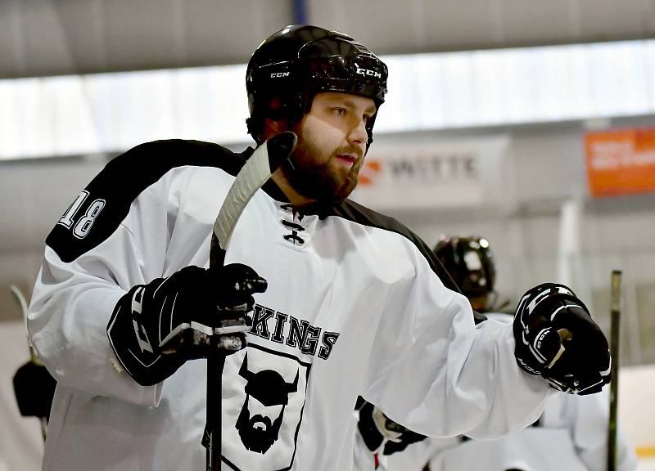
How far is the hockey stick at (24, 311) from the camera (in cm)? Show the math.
Opposite edges: (13, 284), (36, 361)
True span ≈ 29.0 cm
Apparent span = √((36 − 13)² + (361 − 284)²) = 80 px
Focal length ≈ 1740 px
Distance = focal length × true span ÷ apparent span = 1740 × 29.0 ÷ 80 = 630.8 cm
